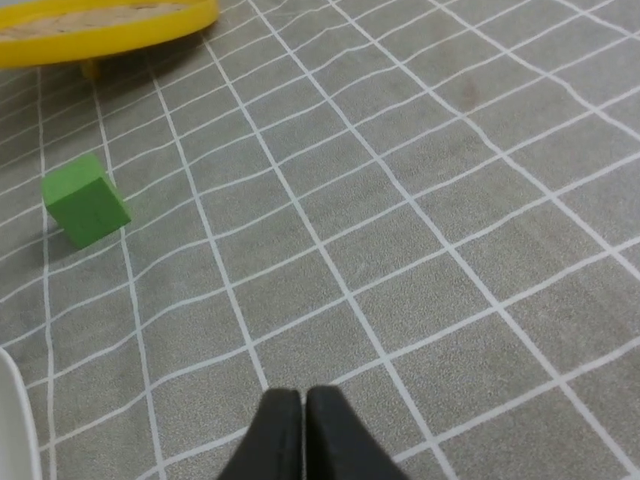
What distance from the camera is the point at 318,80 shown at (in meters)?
0.448

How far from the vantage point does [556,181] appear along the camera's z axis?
12.28 inches

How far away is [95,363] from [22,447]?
59 millimetres

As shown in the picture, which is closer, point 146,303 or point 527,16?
point 146,303

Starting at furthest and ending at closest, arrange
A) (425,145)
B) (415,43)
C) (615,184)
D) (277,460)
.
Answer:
(415,43)
(425,145)
(615,184)
(277,460)

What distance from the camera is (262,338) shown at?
29.7cm

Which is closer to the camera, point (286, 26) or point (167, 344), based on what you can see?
point (167, 344)

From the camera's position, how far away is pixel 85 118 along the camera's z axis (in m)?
0.522

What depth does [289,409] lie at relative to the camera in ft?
0.339

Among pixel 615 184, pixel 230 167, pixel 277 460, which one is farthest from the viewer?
pixel 230 167

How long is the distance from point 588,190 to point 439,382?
4.42 inches

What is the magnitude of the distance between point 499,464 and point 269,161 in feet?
0.746

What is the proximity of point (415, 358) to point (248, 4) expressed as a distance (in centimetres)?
40.5

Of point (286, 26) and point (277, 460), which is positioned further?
point (286, 26)

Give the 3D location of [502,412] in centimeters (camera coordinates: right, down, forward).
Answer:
(6.3, 6.0, 23.9)

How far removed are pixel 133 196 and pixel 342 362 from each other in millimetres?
205

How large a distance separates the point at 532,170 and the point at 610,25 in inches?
4.82

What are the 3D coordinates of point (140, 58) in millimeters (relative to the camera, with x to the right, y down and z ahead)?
(-151, -152, 570)

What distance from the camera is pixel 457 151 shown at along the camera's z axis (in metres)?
0.349

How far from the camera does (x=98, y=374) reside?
1.030ft

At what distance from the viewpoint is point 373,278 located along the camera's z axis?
0.303 metres

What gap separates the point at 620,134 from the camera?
1.055 feet

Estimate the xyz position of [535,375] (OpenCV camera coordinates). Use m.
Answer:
(0.076, 0.048, 0.245)
